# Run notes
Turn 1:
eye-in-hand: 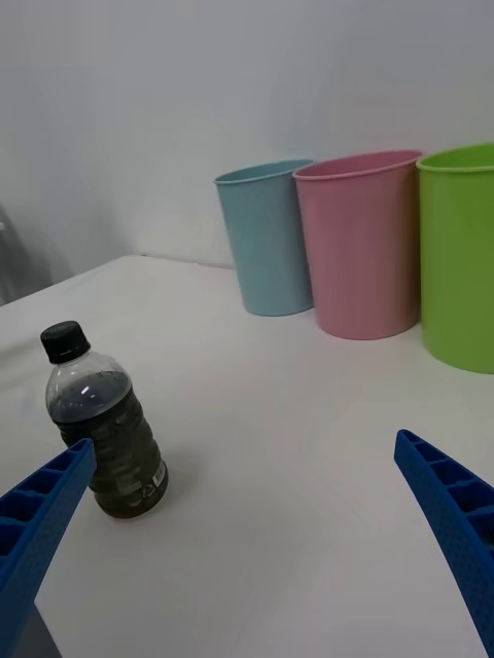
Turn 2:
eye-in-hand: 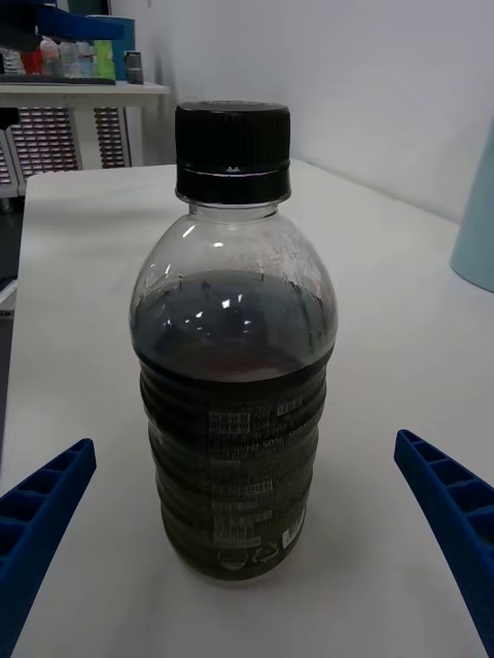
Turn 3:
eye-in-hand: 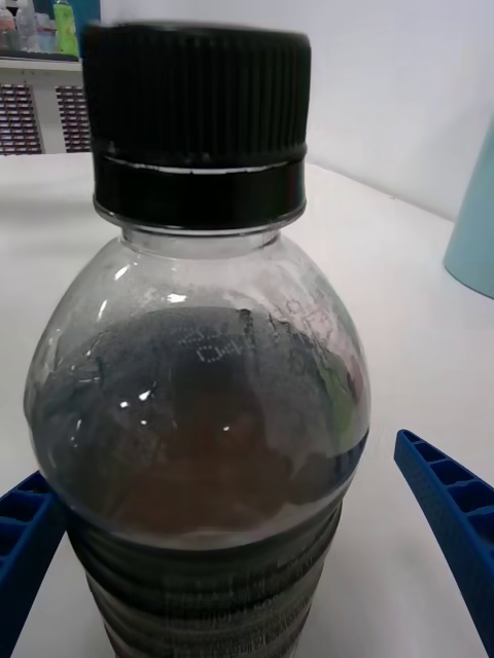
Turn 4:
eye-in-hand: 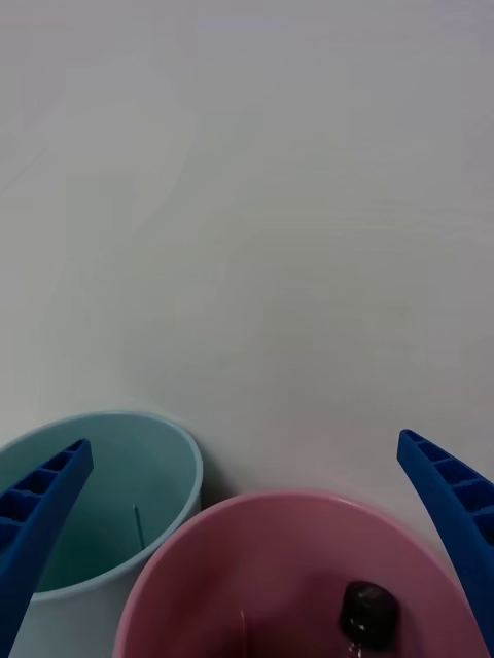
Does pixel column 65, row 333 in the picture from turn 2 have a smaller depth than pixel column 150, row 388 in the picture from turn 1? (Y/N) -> Y
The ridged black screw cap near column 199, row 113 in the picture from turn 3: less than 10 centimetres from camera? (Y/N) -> Y
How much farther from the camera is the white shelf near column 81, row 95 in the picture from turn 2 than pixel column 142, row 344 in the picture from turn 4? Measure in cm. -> 99.0 centimetres
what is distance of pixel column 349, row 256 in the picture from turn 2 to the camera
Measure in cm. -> 48.6 centimetres
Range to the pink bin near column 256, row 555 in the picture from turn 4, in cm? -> 26.0 centimetres
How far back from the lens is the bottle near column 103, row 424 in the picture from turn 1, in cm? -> 31.5 centimetres
